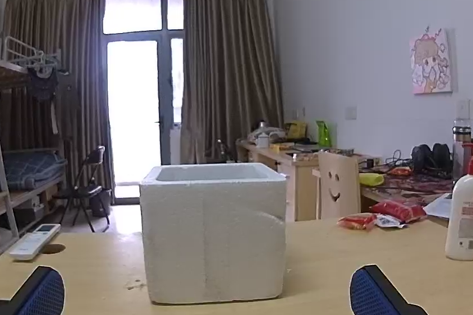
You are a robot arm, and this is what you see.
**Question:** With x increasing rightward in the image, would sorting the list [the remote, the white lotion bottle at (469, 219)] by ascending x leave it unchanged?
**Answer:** yes

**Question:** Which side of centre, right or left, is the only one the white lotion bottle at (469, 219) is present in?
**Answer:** right

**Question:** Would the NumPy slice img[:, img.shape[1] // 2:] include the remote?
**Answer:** no

